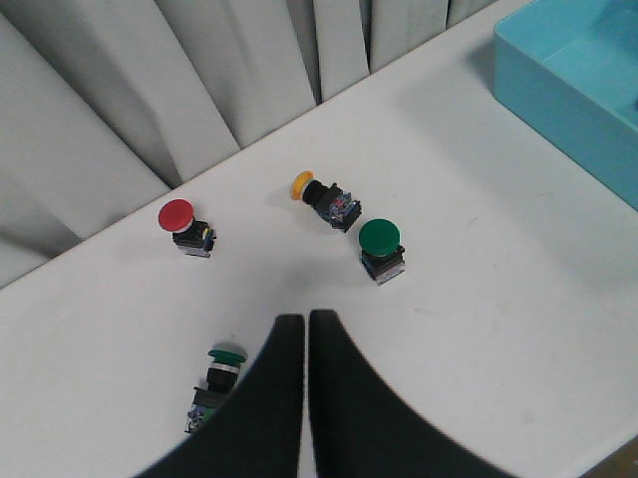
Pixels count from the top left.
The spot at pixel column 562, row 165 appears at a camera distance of 54 centimetres.
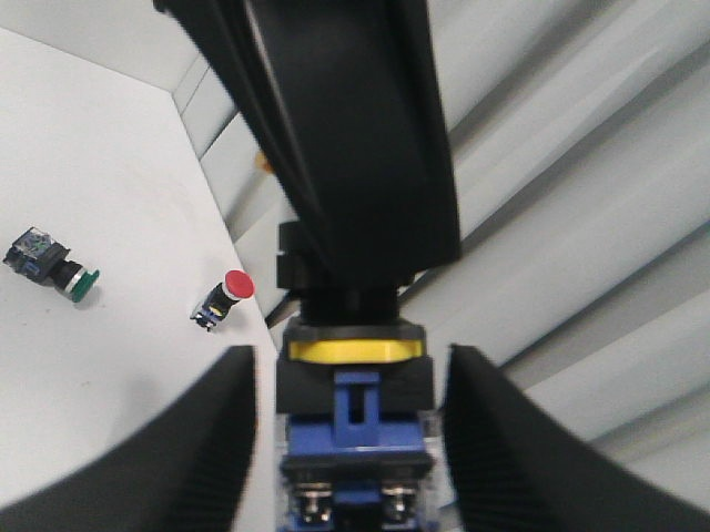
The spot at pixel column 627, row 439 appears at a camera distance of 48 centimetres.
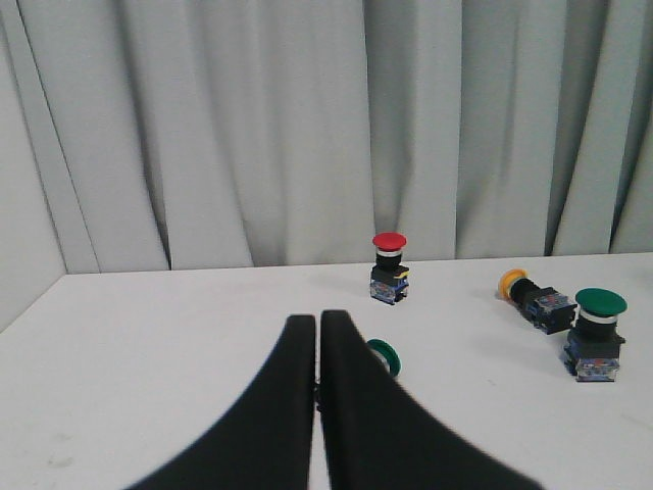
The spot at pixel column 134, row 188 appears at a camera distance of 65 centimetres.
